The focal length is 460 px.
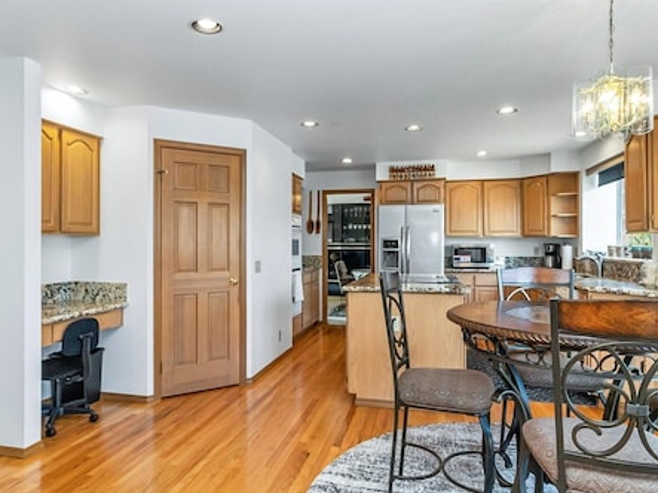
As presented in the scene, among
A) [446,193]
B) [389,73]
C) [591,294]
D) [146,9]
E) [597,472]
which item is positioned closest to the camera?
[597,472]

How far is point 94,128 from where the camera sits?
11.7ft

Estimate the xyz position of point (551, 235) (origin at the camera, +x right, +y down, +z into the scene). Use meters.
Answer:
(2.72, -0.13, 5.74)

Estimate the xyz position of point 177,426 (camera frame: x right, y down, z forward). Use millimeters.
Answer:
(-1045, 1240, 3111)

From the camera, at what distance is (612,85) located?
7.22ft

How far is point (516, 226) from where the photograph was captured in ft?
20.2

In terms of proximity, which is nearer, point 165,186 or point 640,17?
point 640,17

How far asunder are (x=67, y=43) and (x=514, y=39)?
244 cm

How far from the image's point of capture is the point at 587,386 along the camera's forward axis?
7.08ft

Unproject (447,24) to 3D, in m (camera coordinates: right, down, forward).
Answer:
(0.59, -1.11, 2.33)

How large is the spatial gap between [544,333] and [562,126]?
3.48 meters

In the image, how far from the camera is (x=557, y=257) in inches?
235

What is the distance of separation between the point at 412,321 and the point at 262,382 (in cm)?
153

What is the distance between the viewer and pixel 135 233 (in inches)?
142

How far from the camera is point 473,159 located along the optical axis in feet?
20.2

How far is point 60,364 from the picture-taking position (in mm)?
3095

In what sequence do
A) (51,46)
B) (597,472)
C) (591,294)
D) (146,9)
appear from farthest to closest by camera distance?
(591,294) > (51,46) > (146,9) > (597,472)

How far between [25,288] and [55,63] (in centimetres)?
138

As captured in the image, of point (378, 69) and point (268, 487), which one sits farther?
point (378, 69)

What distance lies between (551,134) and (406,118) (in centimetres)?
176

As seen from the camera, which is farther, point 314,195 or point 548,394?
point 314,195

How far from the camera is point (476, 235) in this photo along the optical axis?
625 cm

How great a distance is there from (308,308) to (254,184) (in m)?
2.66
